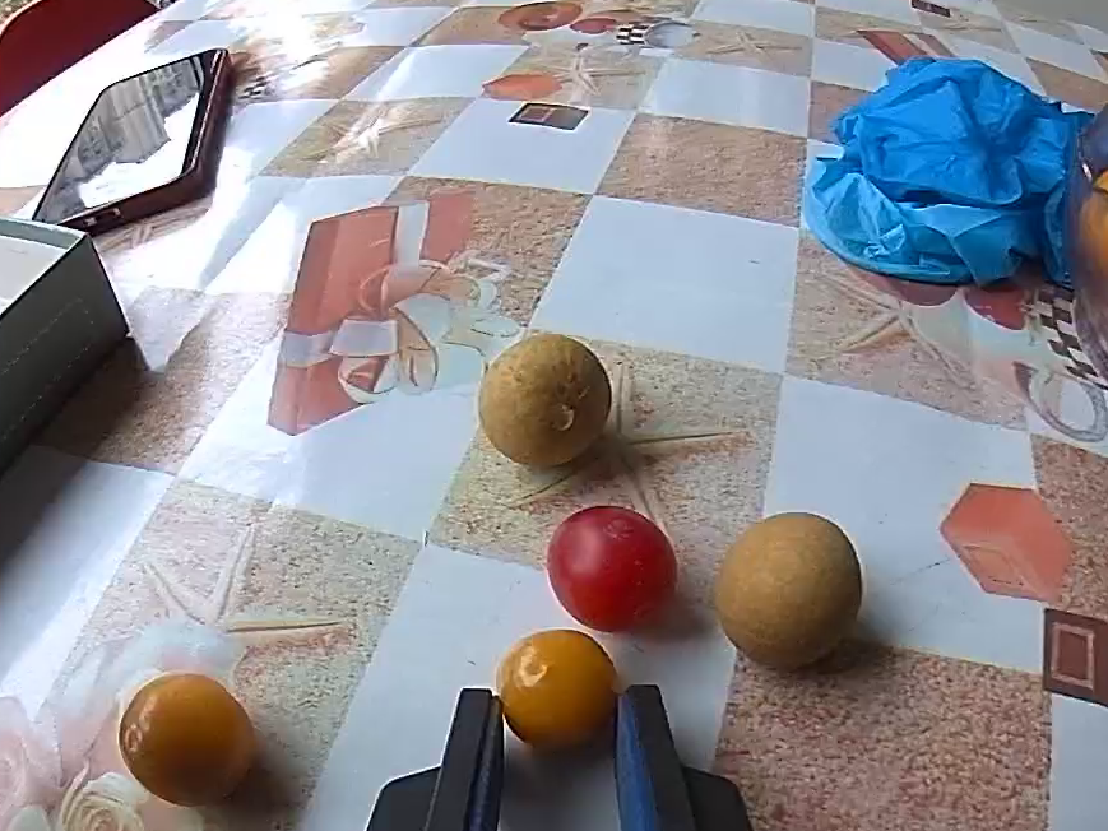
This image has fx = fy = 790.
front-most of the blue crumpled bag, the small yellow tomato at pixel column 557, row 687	the small yellow tomato
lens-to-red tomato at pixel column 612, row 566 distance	0.128 m
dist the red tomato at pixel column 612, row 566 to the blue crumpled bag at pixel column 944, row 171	0.160 m
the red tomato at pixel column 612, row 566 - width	0.022 m
